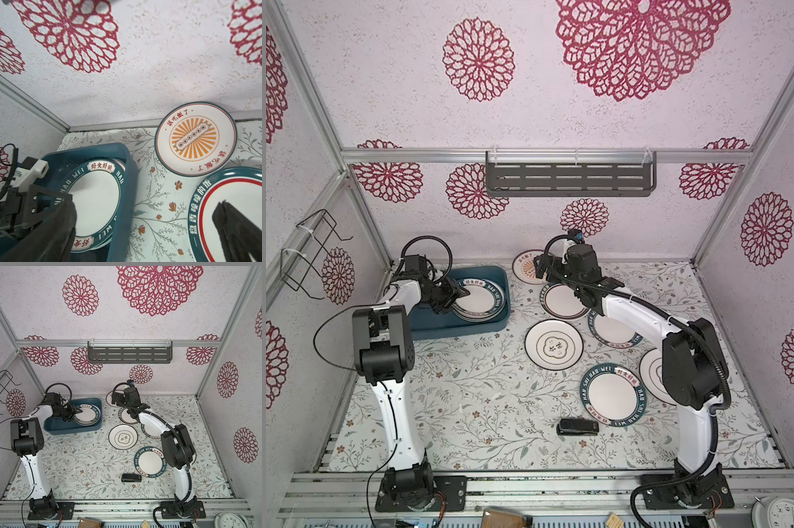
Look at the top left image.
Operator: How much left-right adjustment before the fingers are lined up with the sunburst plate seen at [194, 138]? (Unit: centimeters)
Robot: 10.8 cm to the right.
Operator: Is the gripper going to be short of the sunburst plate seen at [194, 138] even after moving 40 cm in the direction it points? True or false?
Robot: False.
